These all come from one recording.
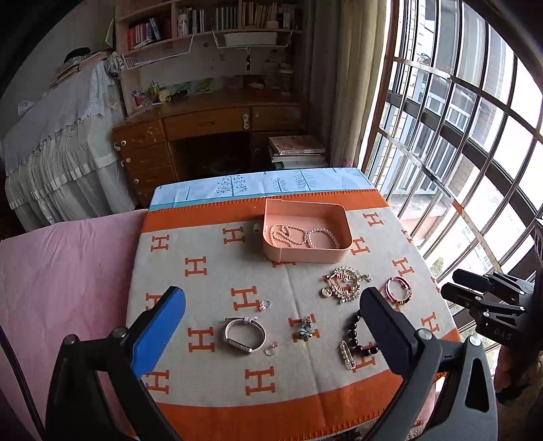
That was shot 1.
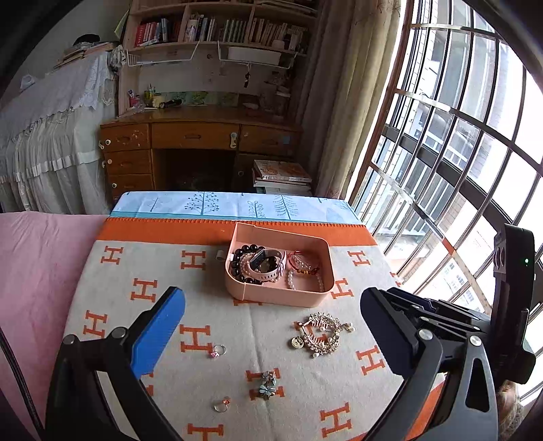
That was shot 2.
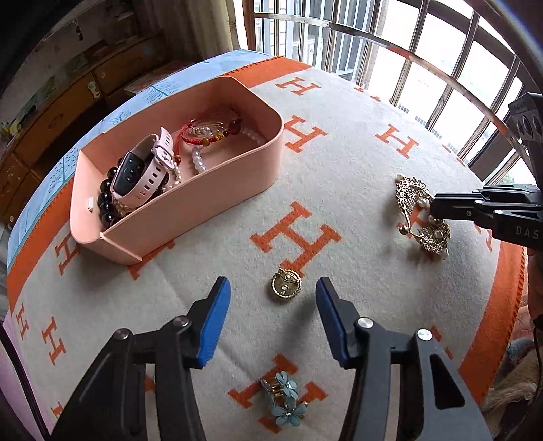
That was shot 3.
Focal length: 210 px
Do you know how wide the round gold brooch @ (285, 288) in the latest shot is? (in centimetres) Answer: Maybe 1.9cm.
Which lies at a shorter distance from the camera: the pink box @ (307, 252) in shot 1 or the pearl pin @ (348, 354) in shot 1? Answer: That's the pearl pin.
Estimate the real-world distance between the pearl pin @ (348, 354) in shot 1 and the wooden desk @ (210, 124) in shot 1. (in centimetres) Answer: About 115.8cm apart.
